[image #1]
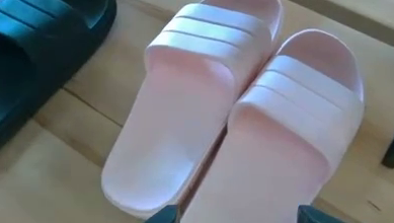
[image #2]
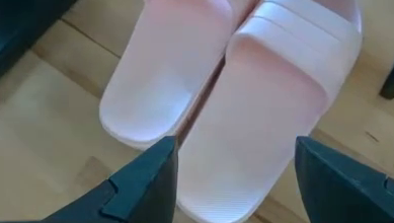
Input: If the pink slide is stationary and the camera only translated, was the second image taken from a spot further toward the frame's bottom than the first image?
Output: yes
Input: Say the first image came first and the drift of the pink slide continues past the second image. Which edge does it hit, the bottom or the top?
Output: the top
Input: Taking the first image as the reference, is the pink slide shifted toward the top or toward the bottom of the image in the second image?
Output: toward the top
